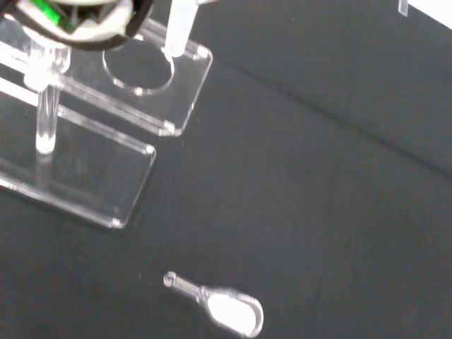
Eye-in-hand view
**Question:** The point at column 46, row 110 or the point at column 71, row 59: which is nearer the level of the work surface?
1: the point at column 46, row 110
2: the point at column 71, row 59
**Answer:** 1

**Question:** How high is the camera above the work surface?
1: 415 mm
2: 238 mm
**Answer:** 1

